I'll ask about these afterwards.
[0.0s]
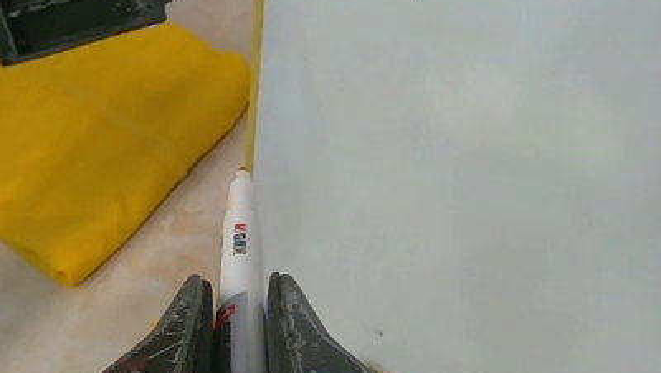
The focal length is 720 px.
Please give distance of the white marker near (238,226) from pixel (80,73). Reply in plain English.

From the white marker near (238,226) to pixel (80,73) it is 523 mm.

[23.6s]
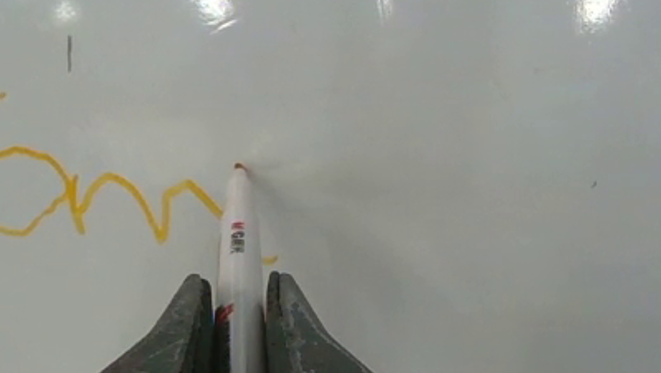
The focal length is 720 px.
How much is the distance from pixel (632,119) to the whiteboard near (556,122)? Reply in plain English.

The estimated distance from the whiteboard near (556,122) to pixel (632,119) is 18 mm.

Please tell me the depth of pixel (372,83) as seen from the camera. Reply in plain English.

The picture puts pixel (372,83) at a depth of 195 mm.

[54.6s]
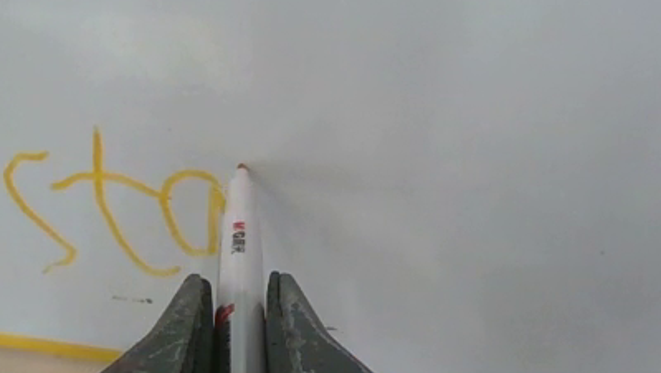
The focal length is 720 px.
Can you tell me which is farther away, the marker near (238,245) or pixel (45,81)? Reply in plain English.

Between pixel (45,81) and the marker near (238,245), the one that lies farther from the camera is pixel (45,81).

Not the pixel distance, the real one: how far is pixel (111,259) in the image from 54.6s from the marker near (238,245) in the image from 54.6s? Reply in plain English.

The vector from pixel (111,259) in the image from 54.6s to the marker near (238,245) in the image from 54.6s has a length of 100 mm.

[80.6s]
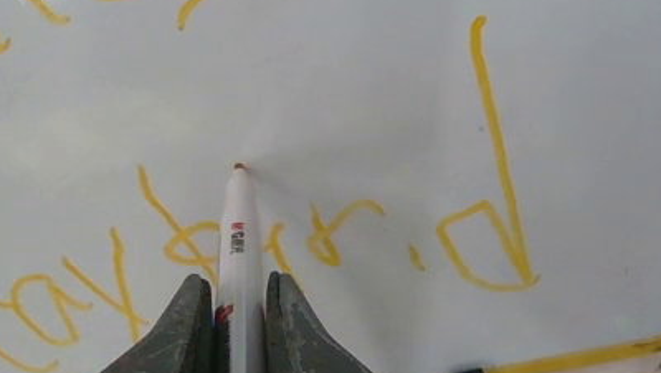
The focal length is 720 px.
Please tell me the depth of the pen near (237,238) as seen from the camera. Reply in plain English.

The distance between the lens and the pen near (237,238) is 162 mm.

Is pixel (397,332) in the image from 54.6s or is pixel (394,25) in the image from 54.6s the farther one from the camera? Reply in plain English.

Of pixel (397,332) in the image from 54.6s and pixel (394,25) in the image from 54.6s, the more remote from the camera is pixel (397,332) in the image from 54.6s.

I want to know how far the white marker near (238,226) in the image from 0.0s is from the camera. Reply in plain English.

Along the camera's viewing axis, the white marker near (238,226) in the image from 0.0s is 178 mm out.

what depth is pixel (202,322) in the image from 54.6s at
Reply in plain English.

The camera depth at pixel (202,322) in the image from 54.6s is 113 mm.

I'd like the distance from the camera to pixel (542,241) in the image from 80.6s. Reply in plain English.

From where the picture was taken, pixel (542,241) in the image from 80.6s is about 223 mm away.

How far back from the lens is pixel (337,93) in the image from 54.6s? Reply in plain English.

Pixel (337,93) in the image from 54.6s lies at roughly 207 mm from the camera.

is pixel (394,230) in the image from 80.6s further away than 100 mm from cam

Yes.

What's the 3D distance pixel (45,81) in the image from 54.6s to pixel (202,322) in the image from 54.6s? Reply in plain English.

The 3D distance between pixel (45,81) in the image from 54.6s and pixel (202,322) in the image from 54.6s comes to 137 mm.

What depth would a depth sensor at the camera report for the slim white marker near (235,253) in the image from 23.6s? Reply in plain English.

The distance from the camera to the slim white marker near (235,253) in the image from 23.6s is 158 mm.

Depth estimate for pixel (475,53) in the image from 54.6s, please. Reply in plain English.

The picture puts pixel (475,53) in the image from 54.6s at a depth of 197 mm.

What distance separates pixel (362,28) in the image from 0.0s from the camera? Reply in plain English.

Pixel (362,28) in the image from 0.0s lies at roughly 377 mm from the camera.

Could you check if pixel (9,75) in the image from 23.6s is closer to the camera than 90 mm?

No.

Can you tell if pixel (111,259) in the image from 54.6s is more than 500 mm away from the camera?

No.

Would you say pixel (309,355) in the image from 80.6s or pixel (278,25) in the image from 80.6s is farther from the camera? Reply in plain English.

Between pixel (309,355) in the image from 80.6s and pixel (278,25) in the image from 80.6s, the one lying at greater depth is pixel (278,25) in the image from 80.6s.

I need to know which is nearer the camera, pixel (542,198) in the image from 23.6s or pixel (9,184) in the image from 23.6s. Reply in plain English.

Comparing pixel (542,198) in the image from 23.6s and pixel (9,184) in the image from 23.6s, the smaller distance from the camera belongs to pixel (542,198) in the image from 23.6s.

